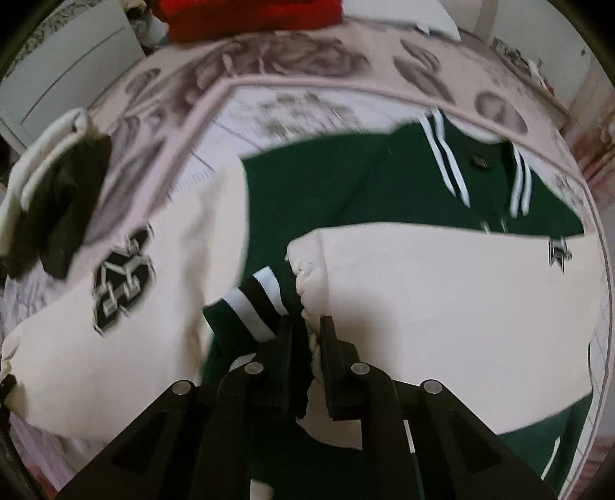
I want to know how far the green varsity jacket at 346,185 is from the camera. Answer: 15.1 centimeters
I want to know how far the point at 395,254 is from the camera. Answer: 13.0 centimeters
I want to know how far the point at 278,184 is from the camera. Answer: 16.0 centimeters
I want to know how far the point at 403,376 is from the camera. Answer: 11.1 centimeters
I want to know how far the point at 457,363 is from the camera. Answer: 10.7 centimeters
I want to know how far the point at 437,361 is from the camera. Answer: 10.9 centimeters
